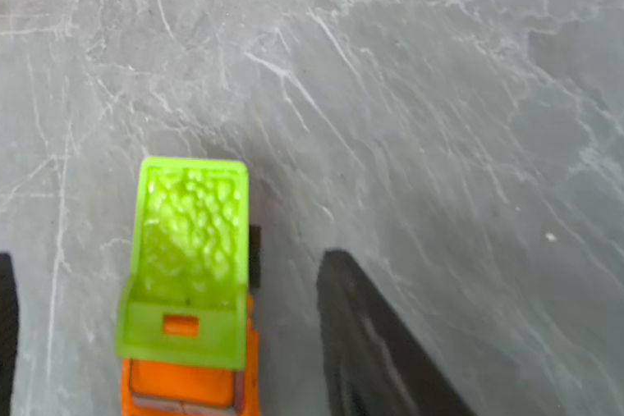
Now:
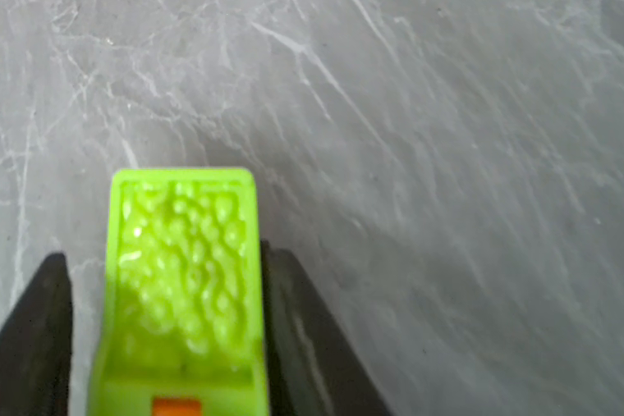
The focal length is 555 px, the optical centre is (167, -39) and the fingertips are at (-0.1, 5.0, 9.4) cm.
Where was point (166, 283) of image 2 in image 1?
[178, 239]
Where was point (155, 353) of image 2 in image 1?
[167, 288]
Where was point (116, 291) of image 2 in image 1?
[140, 245]
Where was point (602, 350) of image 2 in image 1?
[516, 307]
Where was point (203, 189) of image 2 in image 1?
[209, 175]
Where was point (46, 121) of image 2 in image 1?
[81, 132]
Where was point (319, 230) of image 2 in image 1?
[296, 215]
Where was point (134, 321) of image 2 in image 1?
[153, 265]
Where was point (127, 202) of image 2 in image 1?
[152, 182]
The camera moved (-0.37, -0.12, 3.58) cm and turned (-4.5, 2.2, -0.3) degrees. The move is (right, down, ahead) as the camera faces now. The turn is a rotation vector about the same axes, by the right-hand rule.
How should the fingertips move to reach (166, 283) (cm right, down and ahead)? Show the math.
Match in image 1: (178, 239)
Lens distortion: small
With the camera's turn undone = (178, 239) rotated by (4.5, -2.2, 0.3) degrees = (155, 186)
Parallax in y = 186 - 283 = -97 px
Pixels from centre = 186 - (-39) = 225 px
Depth = (focal length × move down - pixels from centre × move ahead) / parallax = (555 × (-0.12) - 225 × 3.58) / (-97) = (-66.6 - 805.5) / (-97) = -872.1 / (-97) = 9.0 cm
Right of the camera ≈ 0.0 cm
Down from the camera ≈ 4.9 cm
Offset = (right, down, depth) - fingertips = (0.0, 4.9, 9.0) - (-0.1, 5.0, 9.4) = (0.1, -0.1, -0.4) cm
Between the fingers? yes
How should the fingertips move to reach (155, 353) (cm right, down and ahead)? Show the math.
Match in image 1: (167, 288)
Lens distortion: small
With the camera's turn undone = (167, 288) rotated by (4.5, -2.2, 0.3) degrees = (145, 232)
Parallax in y = 232 - 353 = -121 px
Pixels from centre = 232 - (-39) = 271 px
Depth = (focal length × move down - pixels from centre × move ahead) / parallax = (555 × (-0.12) - 271 × 3.58) / (-121) = (-66.6 - 970.18) / (-121) = -1036.78 / (-121) = 8.6 cm
Right of the camera ≈ -0.2 cm
Down from the camera ≈ 5.7 cm
Offset = (right, down, depth) - fingertips = (-0.2, 5.7, 8.6) - (-0.1, 5.0, 9.4) = (-0.1, 0.7, -0.8) cm
Between the fingers? yes
